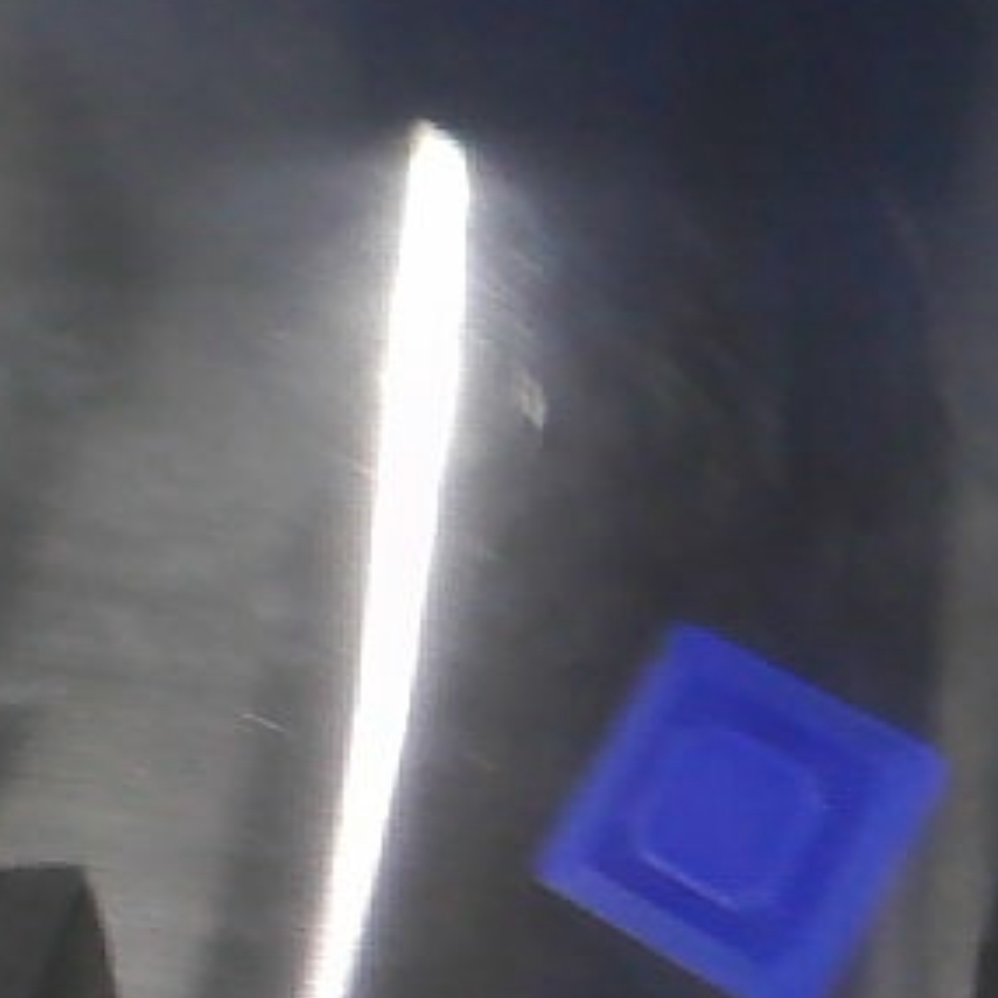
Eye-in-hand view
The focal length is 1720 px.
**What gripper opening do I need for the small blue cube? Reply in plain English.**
To grasp the small blue cube, the gripper must open about 45 millimetres.

